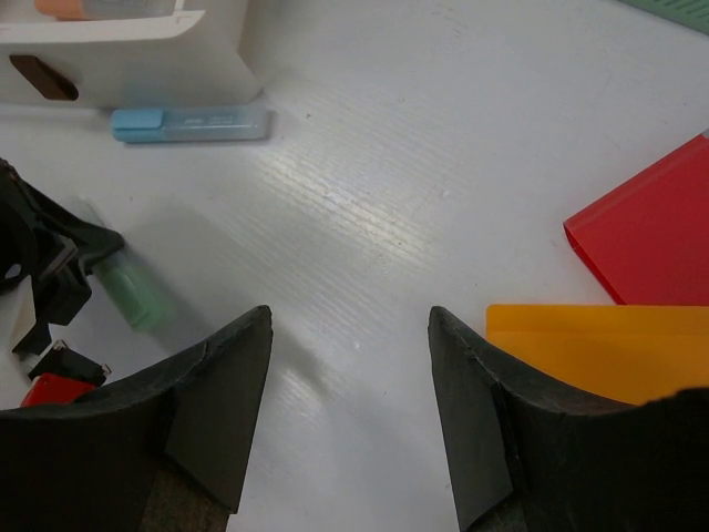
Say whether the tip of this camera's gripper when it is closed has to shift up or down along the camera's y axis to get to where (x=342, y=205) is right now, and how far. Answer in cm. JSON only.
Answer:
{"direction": "up", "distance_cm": 5.6}

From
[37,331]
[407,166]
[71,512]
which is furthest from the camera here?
[407,166]

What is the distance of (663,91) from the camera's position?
254 mm

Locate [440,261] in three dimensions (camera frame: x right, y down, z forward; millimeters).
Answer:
(46, -2, 261)

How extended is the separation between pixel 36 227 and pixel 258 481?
0.596 feet

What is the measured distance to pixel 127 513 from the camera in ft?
0.217

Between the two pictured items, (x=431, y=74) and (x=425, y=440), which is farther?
(x=431, y=74)

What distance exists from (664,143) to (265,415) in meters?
0.285

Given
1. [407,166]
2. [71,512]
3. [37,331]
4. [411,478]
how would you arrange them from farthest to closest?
[407,166] → [411,478] → [37,331] → [71,512]

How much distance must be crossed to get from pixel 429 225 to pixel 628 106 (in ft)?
0.450

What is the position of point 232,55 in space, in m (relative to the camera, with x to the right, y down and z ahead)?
(-0.081, -0.128, 0.266)

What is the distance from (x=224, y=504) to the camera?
10.0 centimetres

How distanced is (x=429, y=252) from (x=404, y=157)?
0.207 ft

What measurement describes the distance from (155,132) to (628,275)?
0.310 m

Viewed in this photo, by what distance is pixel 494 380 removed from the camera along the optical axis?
0.271ft

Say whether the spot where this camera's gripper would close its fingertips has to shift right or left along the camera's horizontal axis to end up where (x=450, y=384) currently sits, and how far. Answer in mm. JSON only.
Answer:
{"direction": "right", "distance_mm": 27}

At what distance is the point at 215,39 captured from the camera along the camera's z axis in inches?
9.74

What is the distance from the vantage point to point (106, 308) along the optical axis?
30.0 centimetres

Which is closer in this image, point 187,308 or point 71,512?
point 71,512

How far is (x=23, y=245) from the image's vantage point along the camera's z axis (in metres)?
0.185

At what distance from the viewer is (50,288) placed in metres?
0.196

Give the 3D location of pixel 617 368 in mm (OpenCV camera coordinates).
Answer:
(132, 54, 224)

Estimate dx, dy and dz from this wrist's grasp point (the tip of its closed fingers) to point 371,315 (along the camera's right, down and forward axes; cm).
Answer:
(1.0, 1.3, 11.4)

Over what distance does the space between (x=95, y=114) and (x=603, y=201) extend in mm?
358

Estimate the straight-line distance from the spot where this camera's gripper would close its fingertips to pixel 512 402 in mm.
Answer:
85

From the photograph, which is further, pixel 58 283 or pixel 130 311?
pixel 130 311

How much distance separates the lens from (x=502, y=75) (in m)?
0.274
